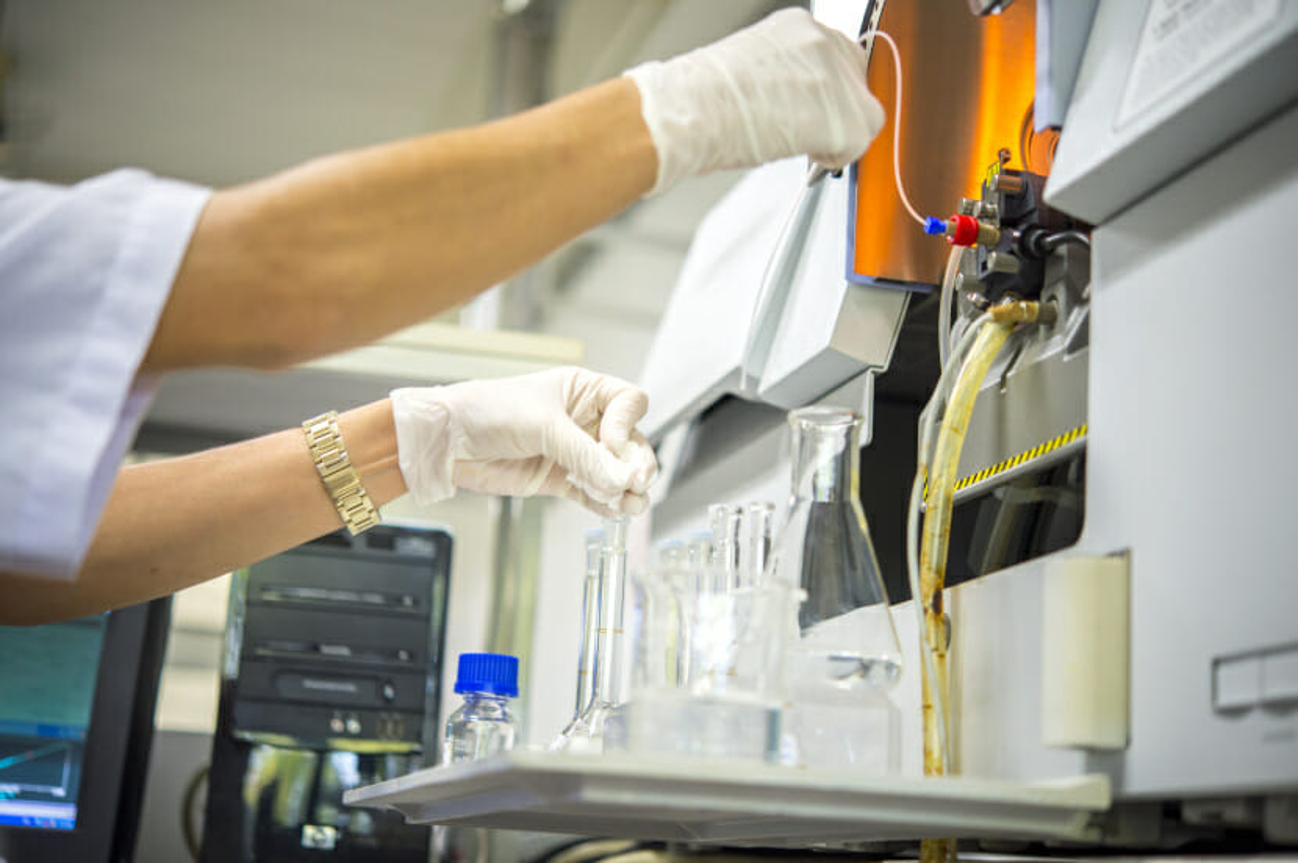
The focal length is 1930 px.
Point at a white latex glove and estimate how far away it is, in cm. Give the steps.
Pixel: (529, 438)
Endpoints: (398, 432), (648, 444)
Apparent span = sqrt((648 - 398)^2 + (444 - 432)^2) = 250 px
Real span: about 17.8 cm
Distance from the camera = focal length * real span / apparent span = 1930 * 17.8 / 250 = 137.4 cm
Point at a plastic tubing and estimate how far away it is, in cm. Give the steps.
Pixel: (915, 510)
Endpoints: (940, 748), (975, 319)
Apparent span = sqrt((975 - 940)^2 + (748 - 319)^2) = 430 px
Real span: about 26.5 cm
Distance from the camera = focal length * real span / apparent span = 1930 * 26.5 / 430 = 118.9 cm
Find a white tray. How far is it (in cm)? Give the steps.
Pixel: (732, 802)
Endpoints: (344, 796), (1101, 809)
Apparent span = sqrt((1101 - 344)^2 + (809 - 796)^2) = 757 px
Real span: about 39.2 cm
Distance from the camera = focal length * real span / apparent span = 1930 * 39.2 / 757 = 99.9 cm
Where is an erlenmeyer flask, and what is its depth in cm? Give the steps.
Pixel: (834, 562)
Endpoints: (815, 408), (846, 693)
Apparent span = sqrt((846 - 815)^2 + (693 - 408)^2) = 287 px
Real span: about 16.6 cm
Distance from the camera = focal length * real span / apparent span = 1930 * 16.6 / 287 = 111.6 cm
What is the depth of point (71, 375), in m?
1.01
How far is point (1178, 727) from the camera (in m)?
0.98
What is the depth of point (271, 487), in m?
1.35
